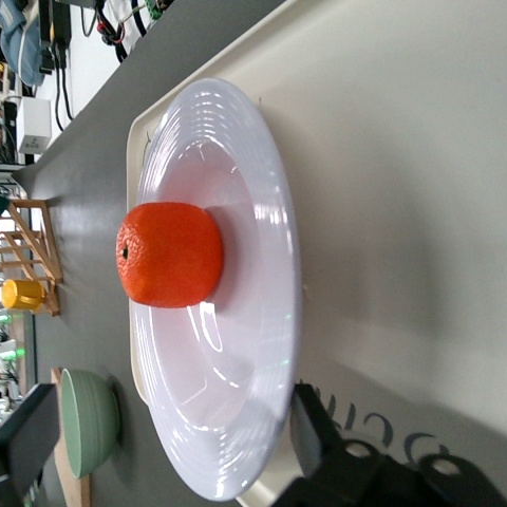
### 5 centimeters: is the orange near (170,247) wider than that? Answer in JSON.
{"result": true}

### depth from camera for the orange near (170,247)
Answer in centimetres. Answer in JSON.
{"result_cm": 23.3}

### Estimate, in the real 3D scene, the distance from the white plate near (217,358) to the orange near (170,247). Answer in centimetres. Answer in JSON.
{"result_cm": 8.8}

